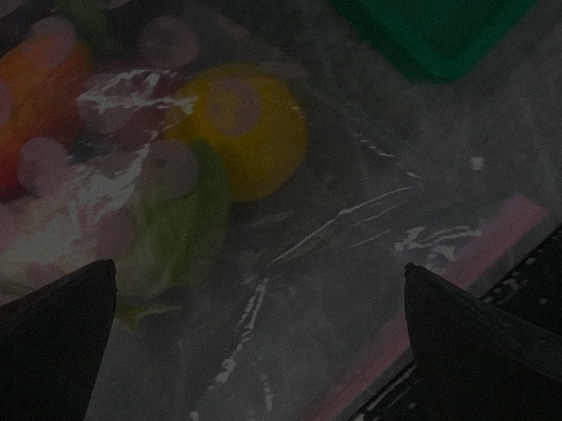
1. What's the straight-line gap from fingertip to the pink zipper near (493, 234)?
The distance from the fingertips to the pink zipper near (493, 234) is 4.5 inches.
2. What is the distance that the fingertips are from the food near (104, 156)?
The gap from the gripper tips to the food near (104, 156) is around 4.3 inches.
